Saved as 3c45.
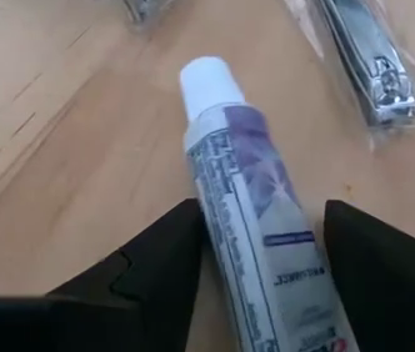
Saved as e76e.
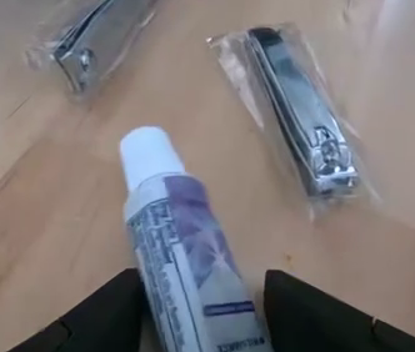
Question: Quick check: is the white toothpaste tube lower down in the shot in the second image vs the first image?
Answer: yes

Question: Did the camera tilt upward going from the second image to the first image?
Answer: no

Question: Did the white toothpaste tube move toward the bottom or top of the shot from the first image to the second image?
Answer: bottom

